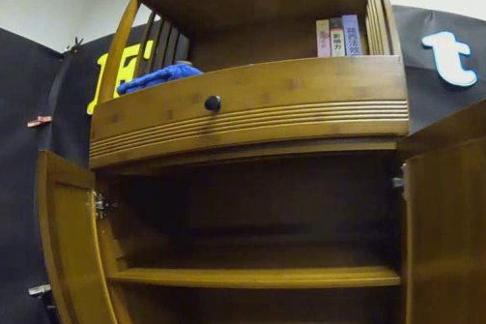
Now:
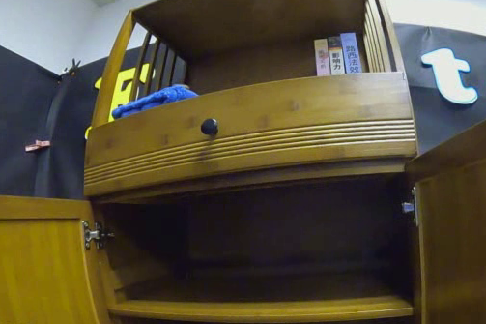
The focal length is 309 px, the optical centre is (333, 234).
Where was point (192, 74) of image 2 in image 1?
[195, 51]
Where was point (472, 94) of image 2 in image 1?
[472, 76]
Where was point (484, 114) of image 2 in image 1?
[475, 98]
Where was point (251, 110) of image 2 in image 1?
[252, 88]
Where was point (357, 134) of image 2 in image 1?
[353, 113]
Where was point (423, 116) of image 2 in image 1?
[420, 97]
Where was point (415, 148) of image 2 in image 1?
[407, 127]
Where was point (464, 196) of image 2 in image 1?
[446, 174]
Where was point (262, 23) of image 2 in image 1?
[265, 3]
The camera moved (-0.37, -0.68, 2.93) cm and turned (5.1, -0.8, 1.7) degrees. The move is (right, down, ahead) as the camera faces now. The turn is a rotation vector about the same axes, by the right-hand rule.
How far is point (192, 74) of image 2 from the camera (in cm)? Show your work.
In image 1: (195, 51)
Lens distortion: too large to triangulate
Depth by eye ≈ 77.7 cm
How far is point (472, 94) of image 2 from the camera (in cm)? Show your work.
In image 1: (472, 76)
Lens distortion: too large to triangulate
Depth by eye ≈ 93.5 cm
